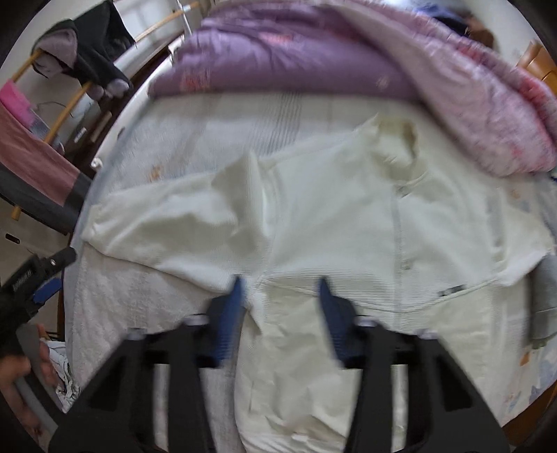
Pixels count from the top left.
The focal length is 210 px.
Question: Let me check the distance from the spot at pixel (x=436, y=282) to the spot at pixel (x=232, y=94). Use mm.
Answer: approximately 674 millimeters

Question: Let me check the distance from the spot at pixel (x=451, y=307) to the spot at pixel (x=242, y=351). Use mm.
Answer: approximately 406 millimeters

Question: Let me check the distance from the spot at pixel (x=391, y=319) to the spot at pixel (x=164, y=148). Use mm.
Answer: approximately 629 millimeters

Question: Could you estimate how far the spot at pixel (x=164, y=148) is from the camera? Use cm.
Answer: approximately 47.1 centimeters

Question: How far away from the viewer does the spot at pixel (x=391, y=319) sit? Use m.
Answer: approximately 0.311 meters

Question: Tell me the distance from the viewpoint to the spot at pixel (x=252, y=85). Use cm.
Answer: approximately 49.2 centimeters

